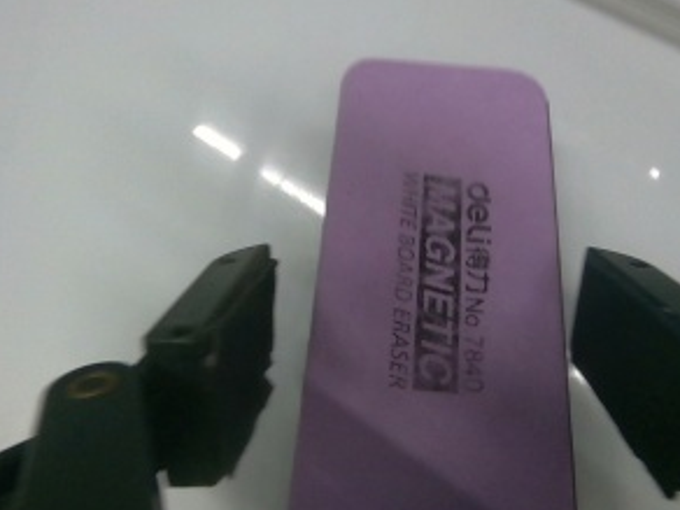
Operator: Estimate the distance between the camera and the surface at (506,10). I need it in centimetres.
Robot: 16.6 cm
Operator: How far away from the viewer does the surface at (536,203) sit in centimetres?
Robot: 10.8 cm
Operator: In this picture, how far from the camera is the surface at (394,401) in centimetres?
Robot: 9.4 cm
